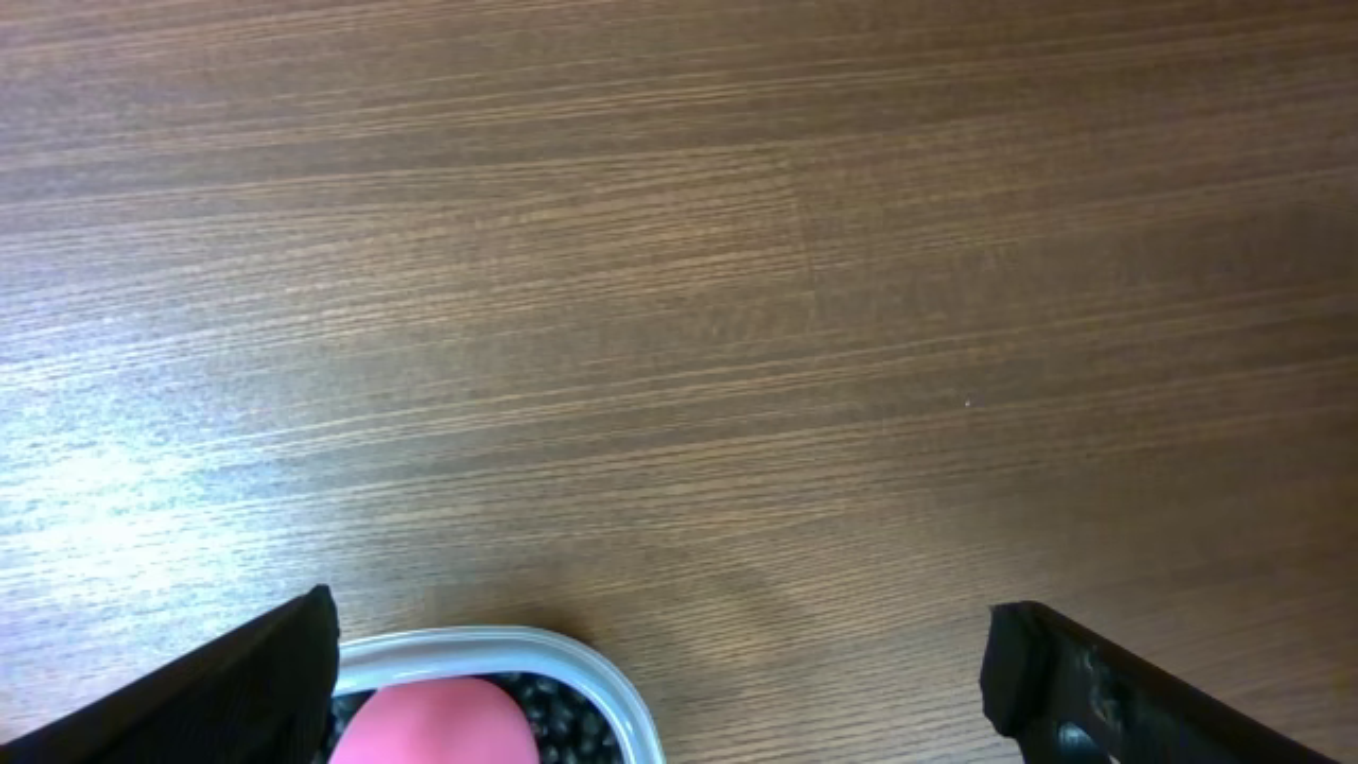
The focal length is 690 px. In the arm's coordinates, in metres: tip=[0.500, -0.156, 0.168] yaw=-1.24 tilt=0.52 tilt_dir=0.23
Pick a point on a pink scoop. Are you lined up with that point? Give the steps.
Pink scoop: pixel (440, 720)
Spot straight below the gripper: (646, 508)
Error right in the image ≈ -0.061 m
Error up in the image ≈ -0.056 m
Image right, in the arm's axes = (cos(yaw), sin(yaw)) = (cos(-1.24), sin(-1.24)) = (0.325, -0.946)
Image up, in the arm's axes = (-sin(yaw), cos(yaw)) = (0.946, 0.325)
Move = error right × image right + error up × image up = -0.061 × (0.325, -0.946) + (-0.056) × (0.946, 0.325) = (-0.073, 0.040) m
Goal = tip + move = (0.500, -0.156) + (-0.073, 0.040) = (0.427, -0.116) m
Length of the move = √((-0.073)² + 0.040²) = 0.083 m
Lined up (within 0.02 m)? 0.083 ≥ 0.02, so no
